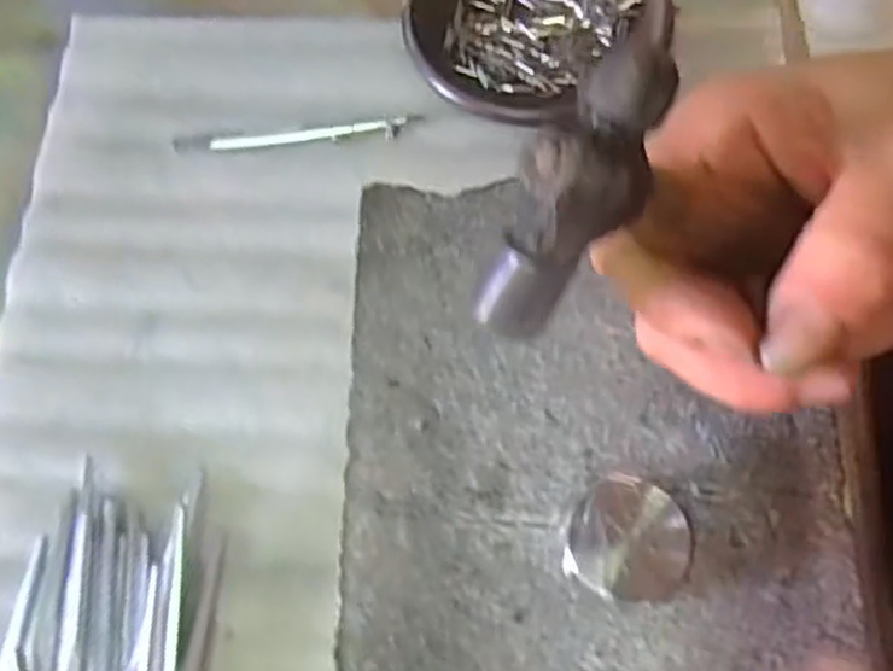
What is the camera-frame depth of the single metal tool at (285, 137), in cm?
38.1
